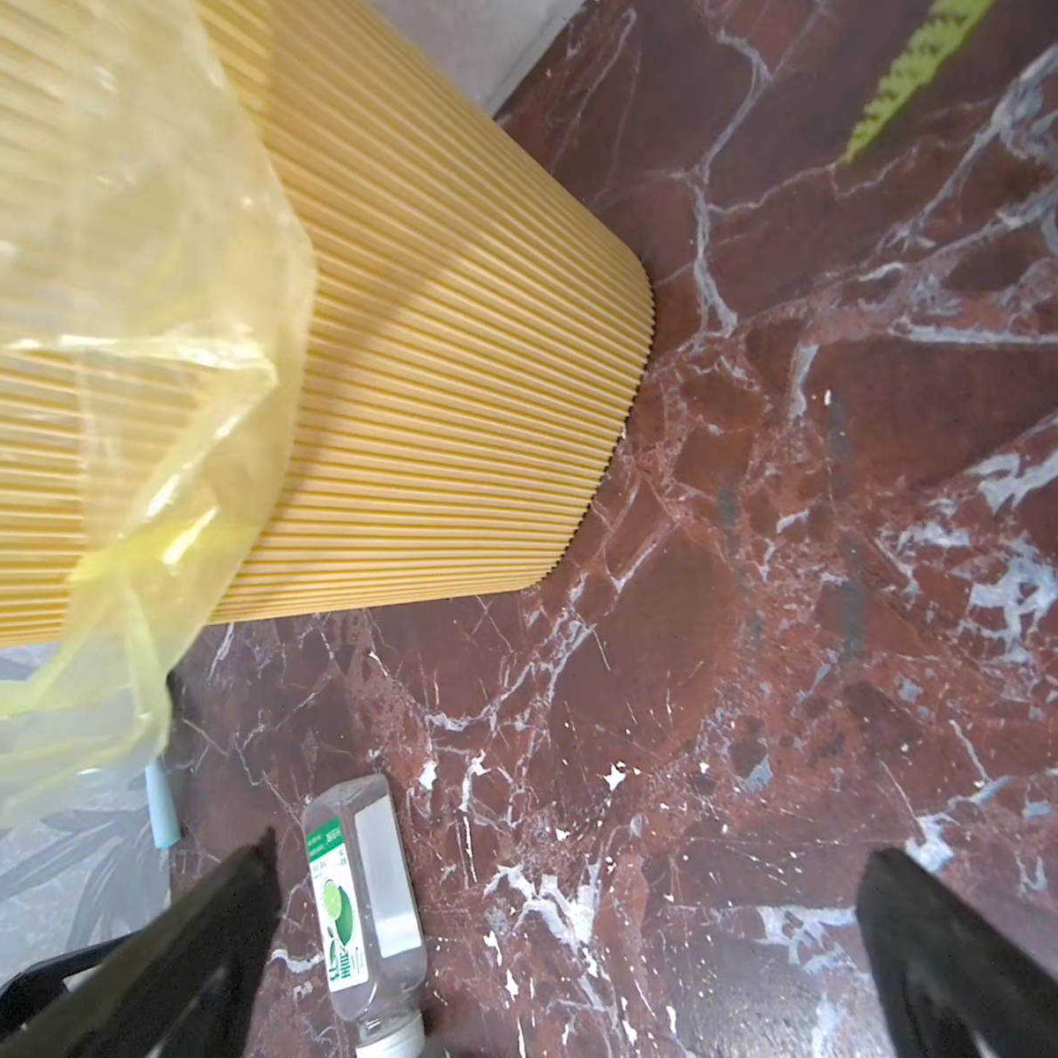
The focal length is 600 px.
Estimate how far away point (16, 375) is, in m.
0.126
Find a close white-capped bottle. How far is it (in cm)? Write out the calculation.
Location: (361, 887)
Edge pixels: (320, 928), (415, 912)
Size in pixels = sqrt((415 - 320)^2 + (928 - 912)^2) = 96 px
Real size ≈ 6.3 cm
Distance = focal length * real size / size in pixels = 600 * 6.3 / 96 = 39.4 cm
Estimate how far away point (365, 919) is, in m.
0.378
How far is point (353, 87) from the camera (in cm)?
16.7
